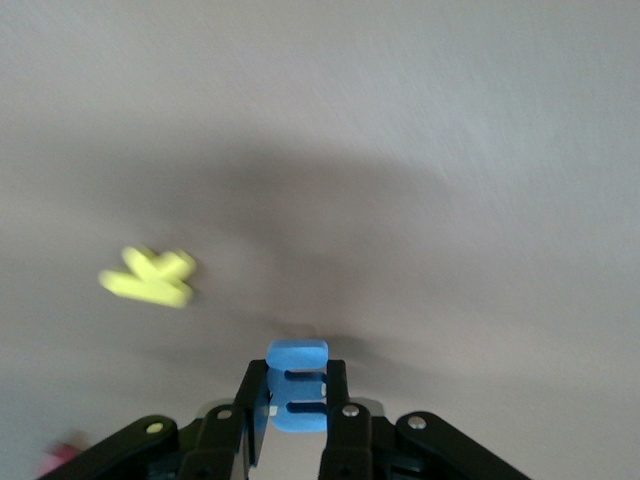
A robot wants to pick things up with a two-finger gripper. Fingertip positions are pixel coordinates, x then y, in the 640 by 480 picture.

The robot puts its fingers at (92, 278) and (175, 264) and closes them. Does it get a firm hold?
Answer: No

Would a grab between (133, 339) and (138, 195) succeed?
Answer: Yes

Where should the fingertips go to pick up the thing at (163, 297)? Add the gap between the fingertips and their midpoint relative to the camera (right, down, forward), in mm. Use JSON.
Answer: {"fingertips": [[147, 222], [147, 320]], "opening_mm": 44, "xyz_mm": [-74, 13, 164]}

